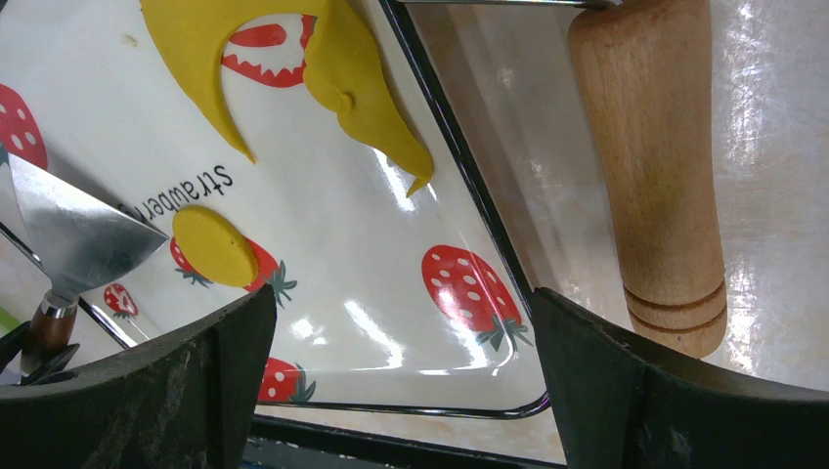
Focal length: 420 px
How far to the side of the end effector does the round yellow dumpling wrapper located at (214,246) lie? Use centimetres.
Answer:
left: 10.8 centimetres
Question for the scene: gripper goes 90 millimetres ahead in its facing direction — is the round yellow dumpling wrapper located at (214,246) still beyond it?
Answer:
no
